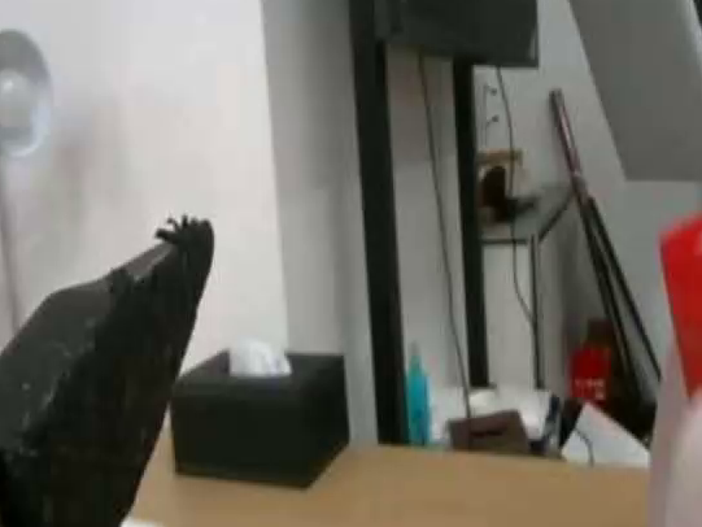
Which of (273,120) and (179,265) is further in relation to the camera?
(273,120)

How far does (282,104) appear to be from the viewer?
915mm

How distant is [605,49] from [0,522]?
1.92 m

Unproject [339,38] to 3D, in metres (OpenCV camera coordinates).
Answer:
(-0.017, -0.278, 1.039)

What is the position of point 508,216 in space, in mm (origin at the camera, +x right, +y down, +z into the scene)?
(522, -120, 2053)

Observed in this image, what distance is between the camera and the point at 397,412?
3.323 feet

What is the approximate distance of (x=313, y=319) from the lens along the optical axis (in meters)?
0.99

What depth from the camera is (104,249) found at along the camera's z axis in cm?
105.4

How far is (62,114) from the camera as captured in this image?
41.73 inches

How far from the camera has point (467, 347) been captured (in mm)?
1525

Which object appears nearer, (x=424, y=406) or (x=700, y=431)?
(x=700, y=431)

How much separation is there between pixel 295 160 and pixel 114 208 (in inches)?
11.96

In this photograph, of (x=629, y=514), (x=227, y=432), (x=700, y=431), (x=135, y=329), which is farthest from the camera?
(x=227, y=432)

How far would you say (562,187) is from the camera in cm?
274.9

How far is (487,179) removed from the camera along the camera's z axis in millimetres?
2122

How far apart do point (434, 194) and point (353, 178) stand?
44.3 cm

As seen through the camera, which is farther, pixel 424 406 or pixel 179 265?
pixel 424 406

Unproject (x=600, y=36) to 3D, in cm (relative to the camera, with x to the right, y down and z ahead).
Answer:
(72.4, -49.6, 175.4)

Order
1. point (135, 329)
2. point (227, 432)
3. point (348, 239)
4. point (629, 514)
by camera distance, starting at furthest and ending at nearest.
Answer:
point (348, 239)
point (227, 432)
point (629, 514)
point (135, 329)

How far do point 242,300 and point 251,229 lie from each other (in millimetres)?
82

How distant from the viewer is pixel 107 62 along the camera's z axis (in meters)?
1.01

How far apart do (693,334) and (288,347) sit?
0.74m

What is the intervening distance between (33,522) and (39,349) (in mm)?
18
